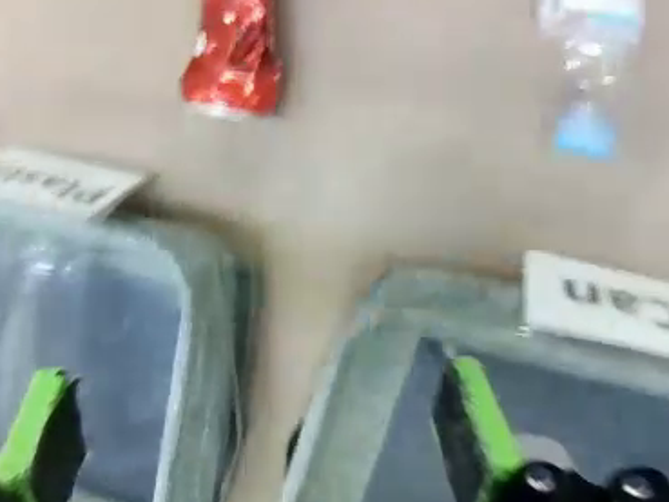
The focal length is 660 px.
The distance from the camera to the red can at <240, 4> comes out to 32.1 centimetres.
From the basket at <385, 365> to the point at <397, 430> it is 4.2 centimetres.
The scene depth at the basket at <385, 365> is 36.4 centimetres.
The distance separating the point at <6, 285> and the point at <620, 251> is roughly 38.8 centimetres.
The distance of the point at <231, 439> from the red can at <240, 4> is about 23.4 centimetres.
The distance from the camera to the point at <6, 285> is 41.1 centimetres.
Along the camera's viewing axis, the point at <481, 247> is 35.7 centimetres out.
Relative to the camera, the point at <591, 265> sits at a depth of 34.7 centimetres.
